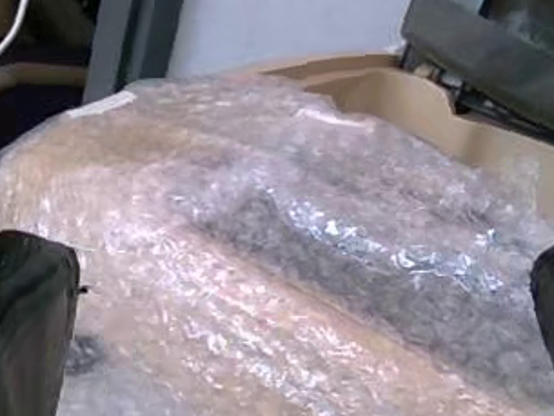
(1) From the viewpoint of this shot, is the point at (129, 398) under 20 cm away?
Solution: No
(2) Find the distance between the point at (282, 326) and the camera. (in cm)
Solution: Depth: 24.5 cm.
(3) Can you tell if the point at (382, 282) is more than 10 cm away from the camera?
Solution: Yes
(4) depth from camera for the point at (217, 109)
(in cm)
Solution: That's 32.5 cm.
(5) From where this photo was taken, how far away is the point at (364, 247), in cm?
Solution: The depth is 25.7 cm.
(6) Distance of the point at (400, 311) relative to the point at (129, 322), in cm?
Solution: Estimated: 10.4 cm.
